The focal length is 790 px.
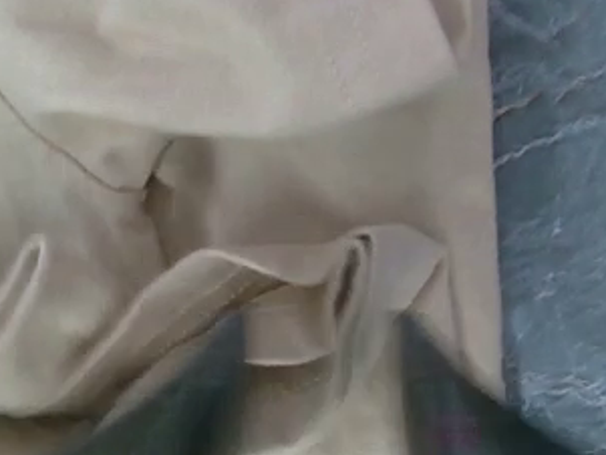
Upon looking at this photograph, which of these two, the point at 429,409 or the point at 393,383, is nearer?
the point at 429,409

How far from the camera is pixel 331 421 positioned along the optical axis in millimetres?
162

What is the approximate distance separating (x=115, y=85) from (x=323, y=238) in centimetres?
5.5

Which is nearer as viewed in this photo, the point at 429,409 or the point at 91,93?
the point at 429,409

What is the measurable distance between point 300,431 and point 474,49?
8.7cm

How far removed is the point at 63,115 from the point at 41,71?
0.038 ft

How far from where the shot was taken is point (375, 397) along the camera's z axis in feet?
0.54

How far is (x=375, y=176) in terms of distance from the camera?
0.17 meters

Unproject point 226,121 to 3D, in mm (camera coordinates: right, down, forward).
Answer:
(-15, -21, 156)

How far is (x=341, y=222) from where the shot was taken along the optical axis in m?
0.18

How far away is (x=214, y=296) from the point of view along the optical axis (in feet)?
0.54

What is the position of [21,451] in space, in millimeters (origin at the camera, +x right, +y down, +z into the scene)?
(-60, 48, 171)

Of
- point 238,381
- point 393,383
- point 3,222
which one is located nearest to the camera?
point 238,381

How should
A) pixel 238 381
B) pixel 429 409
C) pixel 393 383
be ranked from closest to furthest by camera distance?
pixel 429 409, pixel 238 381, pixel 393 383

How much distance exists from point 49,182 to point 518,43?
0.11 m

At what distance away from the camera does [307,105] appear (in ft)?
0.49

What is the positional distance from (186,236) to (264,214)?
0.85 inches

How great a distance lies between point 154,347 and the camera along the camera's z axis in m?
0.17

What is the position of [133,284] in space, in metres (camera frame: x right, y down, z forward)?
(-0.040, 0.014, 0.188)

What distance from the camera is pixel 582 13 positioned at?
163mm

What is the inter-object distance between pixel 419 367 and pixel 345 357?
0.04 metres

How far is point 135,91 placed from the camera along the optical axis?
16.3 centimetres

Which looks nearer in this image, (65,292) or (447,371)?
(447,371)
